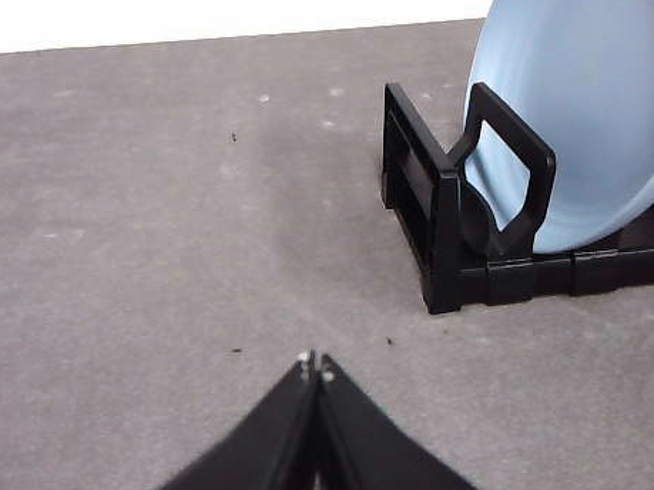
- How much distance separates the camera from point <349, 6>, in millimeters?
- Maybe 732 millimeters.
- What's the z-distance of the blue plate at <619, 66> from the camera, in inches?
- It's about 12.6 inches away.
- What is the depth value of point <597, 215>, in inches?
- Somewhere near 12.0 inches.
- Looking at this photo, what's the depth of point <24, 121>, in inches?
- Roughly 21.4 inches from the viewpoint.
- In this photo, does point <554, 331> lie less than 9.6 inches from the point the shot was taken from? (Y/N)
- N
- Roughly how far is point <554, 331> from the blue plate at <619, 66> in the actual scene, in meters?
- Roughly 0.133 meters in a straight line.
